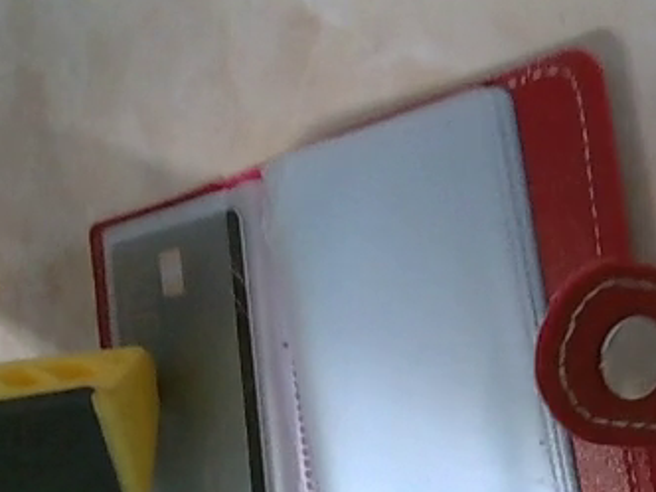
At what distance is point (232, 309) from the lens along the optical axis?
0.18 m

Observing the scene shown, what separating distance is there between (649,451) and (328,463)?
0.215ft

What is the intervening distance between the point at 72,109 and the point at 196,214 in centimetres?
7.7

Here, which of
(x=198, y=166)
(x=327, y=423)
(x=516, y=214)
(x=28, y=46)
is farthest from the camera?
(x=28, y=46)

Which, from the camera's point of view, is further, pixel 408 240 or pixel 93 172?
pixel 93 172

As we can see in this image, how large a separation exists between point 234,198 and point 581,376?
10.4cm

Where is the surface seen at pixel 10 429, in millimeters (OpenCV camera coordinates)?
(-59, 34, 147)

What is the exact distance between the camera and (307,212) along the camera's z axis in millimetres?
157

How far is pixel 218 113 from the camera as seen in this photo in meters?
0.19

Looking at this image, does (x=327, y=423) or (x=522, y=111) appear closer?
(x=522, y=111)

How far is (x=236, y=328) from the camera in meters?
0.18

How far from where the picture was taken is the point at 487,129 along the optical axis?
0.13 m

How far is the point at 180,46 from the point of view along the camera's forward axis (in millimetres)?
204

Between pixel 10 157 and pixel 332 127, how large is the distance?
5.99 inches

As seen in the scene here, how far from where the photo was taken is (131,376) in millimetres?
178

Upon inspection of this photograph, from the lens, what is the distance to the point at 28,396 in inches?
6.12

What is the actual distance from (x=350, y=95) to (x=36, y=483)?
99 mm

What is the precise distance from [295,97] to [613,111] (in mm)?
75

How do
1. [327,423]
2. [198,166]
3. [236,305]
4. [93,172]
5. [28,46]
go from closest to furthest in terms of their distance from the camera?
1. [327,423]
2. [236,305]
3. [198,166]
4. [93,172]
5. [28,46]

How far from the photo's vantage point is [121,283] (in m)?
0.21

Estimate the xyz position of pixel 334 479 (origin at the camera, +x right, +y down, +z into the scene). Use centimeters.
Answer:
(0.1, 4.7, 15.4)

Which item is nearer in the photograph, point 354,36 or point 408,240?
point 408,240

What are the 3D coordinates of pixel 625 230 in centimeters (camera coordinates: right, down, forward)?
(4.6, -0.3, 11.8)
